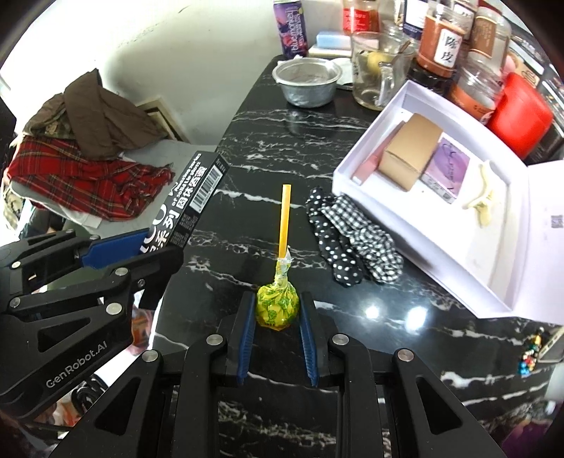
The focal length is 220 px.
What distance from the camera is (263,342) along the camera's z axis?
19.1 centimetres

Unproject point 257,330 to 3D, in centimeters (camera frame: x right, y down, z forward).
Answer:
(-2.0, 8.7, 19.6)

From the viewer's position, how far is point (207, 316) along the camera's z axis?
0.208 metres

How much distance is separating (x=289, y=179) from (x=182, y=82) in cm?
58.0

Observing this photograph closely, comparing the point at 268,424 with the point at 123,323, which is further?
the point at 268,424

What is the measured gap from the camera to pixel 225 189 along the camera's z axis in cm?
25.3

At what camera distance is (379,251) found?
173 mm

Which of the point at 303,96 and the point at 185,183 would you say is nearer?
the point at 185,183

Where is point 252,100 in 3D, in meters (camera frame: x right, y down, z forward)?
(-0.042, -0.230, 0.304)

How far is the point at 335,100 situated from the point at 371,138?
0.131 m

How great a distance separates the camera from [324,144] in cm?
25.1

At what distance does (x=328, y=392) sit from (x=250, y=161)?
10.79 inches

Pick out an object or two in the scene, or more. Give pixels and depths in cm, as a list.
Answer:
- yellow-wrapped lollipop (277,307): 10.5 cm

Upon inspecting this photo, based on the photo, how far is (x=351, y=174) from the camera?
0.210 meters

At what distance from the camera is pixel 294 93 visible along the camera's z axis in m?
0.247

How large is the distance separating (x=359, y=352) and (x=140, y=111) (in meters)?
0.871

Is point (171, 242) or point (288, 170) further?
point (288, 170)

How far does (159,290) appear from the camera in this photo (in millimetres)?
130
